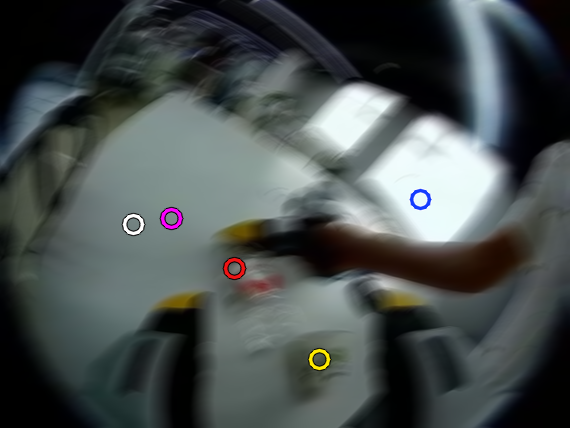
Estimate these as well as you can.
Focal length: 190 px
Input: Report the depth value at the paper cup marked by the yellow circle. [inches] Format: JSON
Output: {"estimate_in": 6.9}
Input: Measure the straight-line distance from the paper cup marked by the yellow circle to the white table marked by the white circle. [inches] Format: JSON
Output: {"estimate_in": 11.7}
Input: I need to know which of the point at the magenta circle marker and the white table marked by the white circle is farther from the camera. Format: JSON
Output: {"estimate": "point at the magenta circle marker"}
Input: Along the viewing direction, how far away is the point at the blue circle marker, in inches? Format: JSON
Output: {"estimate_in": 87.6}
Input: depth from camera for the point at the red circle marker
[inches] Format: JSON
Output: {"estimate_in": 8.6}
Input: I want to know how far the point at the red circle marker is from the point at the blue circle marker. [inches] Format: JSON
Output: {"estimate_in": 110.7}
